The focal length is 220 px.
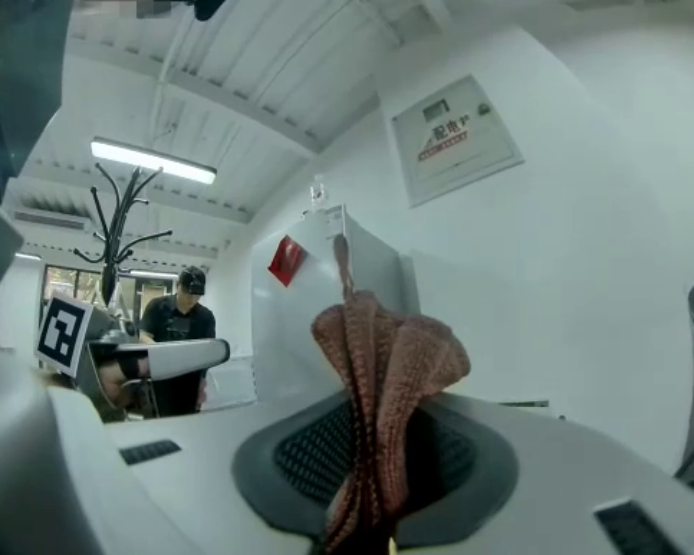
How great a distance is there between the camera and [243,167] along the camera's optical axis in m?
2.167

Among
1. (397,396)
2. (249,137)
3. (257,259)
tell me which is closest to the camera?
(397,396)

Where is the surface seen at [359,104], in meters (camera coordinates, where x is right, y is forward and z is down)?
(0.066, 1.540, -1.449)

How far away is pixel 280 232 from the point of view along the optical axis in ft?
2.749

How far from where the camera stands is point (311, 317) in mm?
697

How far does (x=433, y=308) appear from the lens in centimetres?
74.5

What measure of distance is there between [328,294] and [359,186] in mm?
1002

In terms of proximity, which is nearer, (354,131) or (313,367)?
(313,367)

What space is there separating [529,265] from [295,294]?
0.766 meters

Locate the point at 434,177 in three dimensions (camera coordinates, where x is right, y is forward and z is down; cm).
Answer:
(34.5, 78.3, -40.7)

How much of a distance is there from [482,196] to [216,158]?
2473 millimetres

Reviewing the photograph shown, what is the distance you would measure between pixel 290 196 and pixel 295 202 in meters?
0.151

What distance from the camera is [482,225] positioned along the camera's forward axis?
0.638 metres

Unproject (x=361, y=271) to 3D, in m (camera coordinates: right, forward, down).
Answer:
(0.047, 0.718, -0.022)

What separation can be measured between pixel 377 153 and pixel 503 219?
3.381ft

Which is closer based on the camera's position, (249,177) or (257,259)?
(257,259)

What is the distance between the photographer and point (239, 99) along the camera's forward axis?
1.407 m

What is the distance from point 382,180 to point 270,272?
34.78 inches

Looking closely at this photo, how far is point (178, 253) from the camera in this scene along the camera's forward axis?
364.5 centimetres

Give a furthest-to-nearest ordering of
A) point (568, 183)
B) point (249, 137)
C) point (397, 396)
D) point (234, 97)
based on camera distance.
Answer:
point (249, 137) → point (234, 97) → point (568, 183) → point (397, 396)

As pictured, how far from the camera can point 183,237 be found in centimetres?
345.7

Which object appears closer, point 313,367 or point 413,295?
point 313,367

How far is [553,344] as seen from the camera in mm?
443
